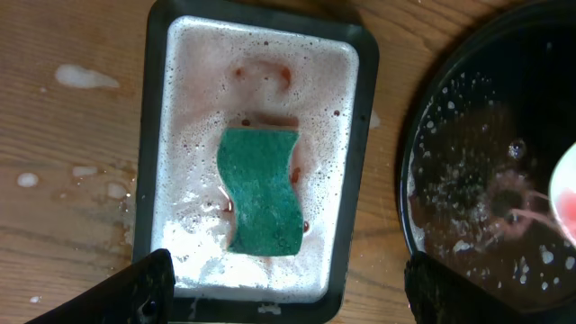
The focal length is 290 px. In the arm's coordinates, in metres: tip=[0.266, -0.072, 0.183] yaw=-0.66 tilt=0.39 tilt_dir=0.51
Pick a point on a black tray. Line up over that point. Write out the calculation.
Black tray: pixel (214, 310)
Spot straight below the gripper: (260, 182)
Gap right in the picture ≈ -0.043 m
Gap up in the picture ≈ -0.123 m
Picture right, in the arm's axes = (cos(yaw), sin(yaw)) = (cos(-0.66), sin(-0.66)) = (0.790, -0.613)
Picture up, in the arm's axes = (-sin(yaw), cos(yaw)) = (0.613, 0.790)
Move = gap right × picture right + gap up × picture up = -0.043 × (0.790, -0.613) + (-0.123) × (0.613, 0.790) = (-0.109, -0.071) m
New position = tip + move = (0.266, -0.072) + (-0.109, -0.071) = (0.157, -0.143) m
Distance to move = √((-0.109)² + (-0.071)²) = 0.130 m
Already lined up (within 0.02 m)? 0.130 ≥ 0.02, so no
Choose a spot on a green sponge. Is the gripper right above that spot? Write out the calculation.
Green sponge: pixel (255, 149)
Spot straight below the gripper: (260, 182)
Gap right in the picture ≈ -0.004 m
Gap up in the picture ≈ 0.028 m
Picture right, in the arm's axes = (cos(yaw), sin(yaw)) = (cos(-0.66), sin(-0.66)) = (0.790, -0.613)
Picture up, in the arm's axes = (-sin(yaw), cos(yaw)) = (0.613, 0.790)
Move = gap right × picture right + gap up × picture up = -0.004 × (0.790, -0.613) + 0.028 × (0.613, 0.790) = (0.014, 0.025) m
New position = tip + move = (0.266, -0.072) + (0.014, 0.025) = (0.280, -0.047) m
Distance to move = √(0.014² + 0.025²) = 0.029 m
Lined up (within 0.02 m)? 0.029 ≥ 0.02, so no
